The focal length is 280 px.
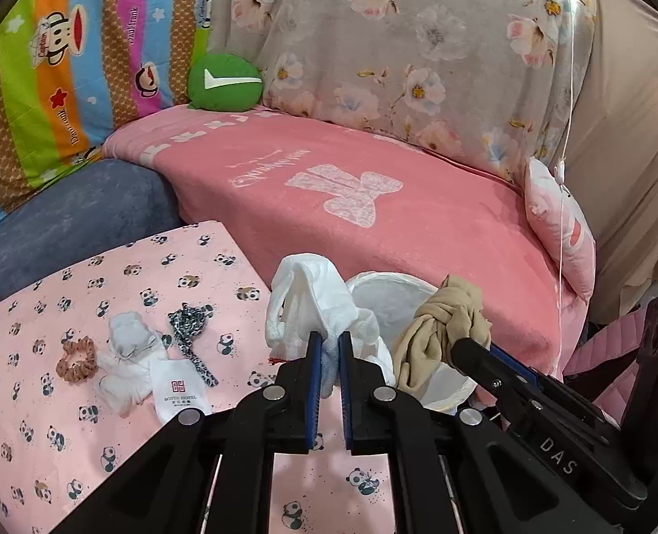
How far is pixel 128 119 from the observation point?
2.403 feet

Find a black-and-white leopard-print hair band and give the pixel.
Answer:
(190, 334)

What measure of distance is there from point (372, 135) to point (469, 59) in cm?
48.3

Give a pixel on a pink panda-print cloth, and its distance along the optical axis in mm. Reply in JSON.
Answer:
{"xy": [114, 289], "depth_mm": 345}

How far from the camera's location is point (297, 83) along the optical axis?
0.967 meters

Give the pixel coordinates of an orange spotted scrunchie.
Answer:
(76, 364)

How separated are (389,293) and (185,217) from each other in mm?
617

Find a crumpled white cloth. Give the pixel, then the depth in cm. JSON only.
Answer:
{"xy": [313, 299], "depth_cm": 13.2}

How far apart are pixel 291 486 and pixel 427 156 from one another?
3.292ft

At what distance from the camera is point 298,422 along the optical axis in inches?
2.71

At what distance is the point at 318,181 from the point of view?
1.986 feet

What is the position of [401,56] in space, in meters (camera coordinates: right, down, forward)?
(0.247, -0.731, 0.737)

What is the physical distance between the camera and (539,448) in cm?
6.0

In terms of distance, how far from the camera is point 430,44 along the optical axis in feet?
2.186

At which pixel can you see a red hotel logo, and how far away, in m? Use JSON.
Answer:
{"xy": [177, 385], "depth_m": 0.263}

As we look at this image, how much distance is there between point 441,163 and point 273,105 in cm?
77.5

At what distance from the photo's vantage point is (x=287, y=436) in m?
0.064

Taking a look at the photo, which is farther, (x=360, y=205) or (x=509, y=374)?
(x=360, y=205)

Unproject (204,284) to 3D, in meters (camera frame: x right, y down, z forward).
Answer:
(-0.190, 0.027, 0.395)

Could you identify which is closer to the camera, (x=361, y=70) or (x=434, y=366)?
(x=434, y=366)

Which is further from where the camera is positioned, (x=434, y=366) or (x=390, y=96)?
(x=390, y=96)

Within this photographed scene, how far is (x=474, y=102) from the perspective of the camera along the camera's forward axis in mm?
729
